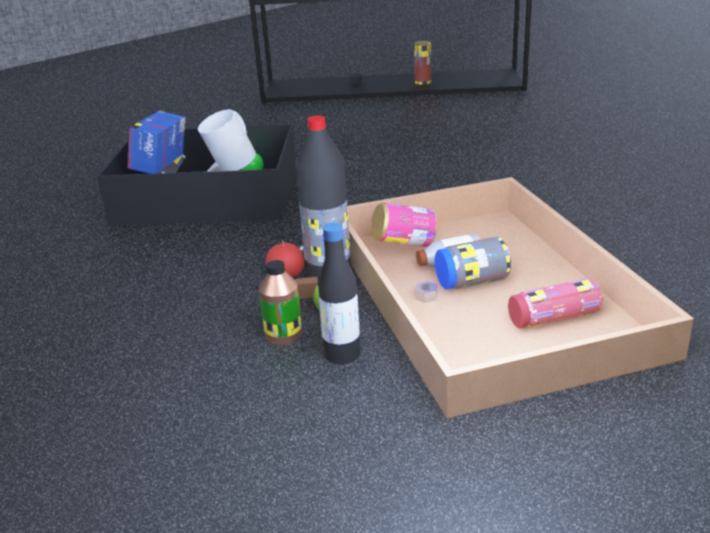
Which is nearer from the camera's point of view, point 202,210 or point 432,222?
point 432,222

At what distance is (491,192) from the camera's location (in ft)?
5.435

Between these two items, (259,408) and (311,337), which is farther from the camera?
(311,337)

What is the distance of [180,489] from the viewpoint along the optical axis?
3.327ft

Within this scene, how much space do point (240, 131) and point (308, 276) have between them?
17.62 inches

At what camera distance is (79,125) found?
7.871 ft

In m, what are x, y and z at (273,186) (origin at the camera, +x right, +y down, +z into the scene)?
(-0.178, -0.176, 1.681)

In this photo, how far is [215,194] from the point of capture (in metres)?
1.696

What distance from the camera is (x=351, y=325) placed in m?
1.205

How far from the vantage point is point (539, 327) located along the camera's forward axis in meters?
1.289

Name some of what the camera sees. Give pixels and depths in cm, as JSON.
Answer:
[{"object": "box", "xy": [155, 142], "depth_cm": 171.1}, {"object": "jar", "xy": [472, 263], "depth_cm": 136.7}]

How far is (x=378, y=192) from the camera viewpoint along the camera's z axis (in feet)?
5.979

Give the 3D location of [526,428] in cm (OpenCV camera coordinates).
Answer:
(24.1, 22.7, 107.9)

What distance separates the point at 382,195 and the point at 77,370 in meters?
0.824

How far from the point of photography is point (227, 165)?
5.747 feet

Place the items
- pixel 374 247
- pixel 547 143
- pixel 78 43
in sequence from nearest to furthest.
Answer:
1. pixel 374 247
2. pixel 547 143
3. pixel 78 43

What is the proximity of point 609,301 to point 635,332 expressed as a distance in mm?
213

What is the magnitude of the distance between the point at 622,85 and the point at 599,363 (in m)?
1.565
